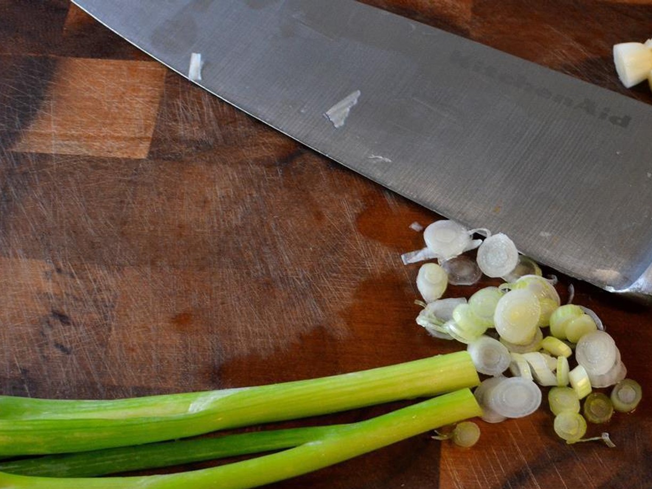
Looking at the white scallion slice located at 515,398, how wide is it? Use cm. A grasp on the white scallion slice located at 515,398 requires a jaw opening of about 1.2 cm.
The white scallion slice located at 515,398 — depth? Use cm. The white scallion slice located at 515,398 lies at roughly 24.9 cm from the camera.
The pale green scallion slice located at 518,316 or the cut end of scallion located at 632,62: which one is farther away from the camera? When the pale green scallion slice located at 518,316 and the cut end of scallion located at 632,62 are compared by camera distance, the farther is the cut end of scallion.
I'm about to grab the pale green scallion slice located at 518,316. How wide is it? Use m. In reality, the pale green scallion slice located at 518,316 is 0.013 m wide.
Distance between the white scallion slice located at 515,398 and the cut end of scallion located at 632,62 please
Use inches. The Euclidean distance from the white scallion slice located at 515,398 to the cut end of scallion located at 632,62 measures 4.1 in.
